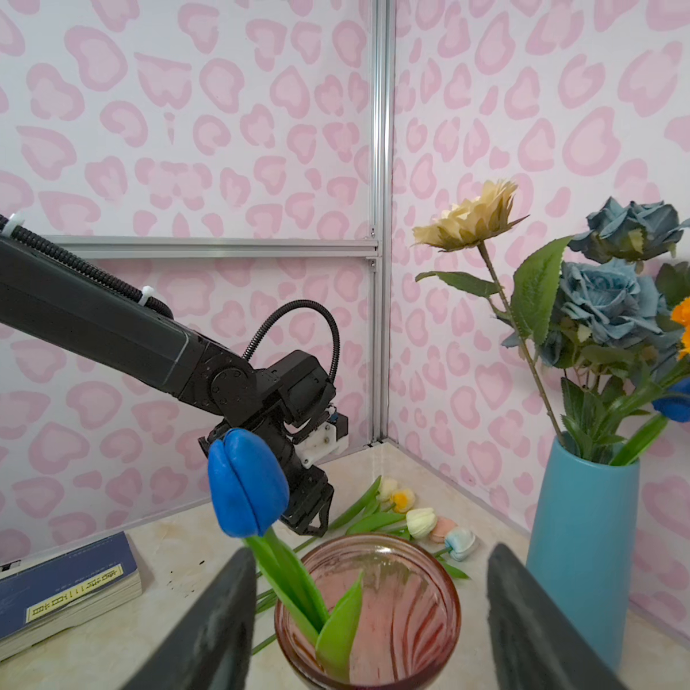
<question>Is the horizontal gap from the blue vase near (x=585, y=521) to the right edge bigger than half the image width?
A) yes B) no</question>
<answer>B) no</answer>
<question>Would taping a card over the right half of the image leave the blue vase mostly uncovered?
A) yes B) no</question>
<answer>B) no</answer>
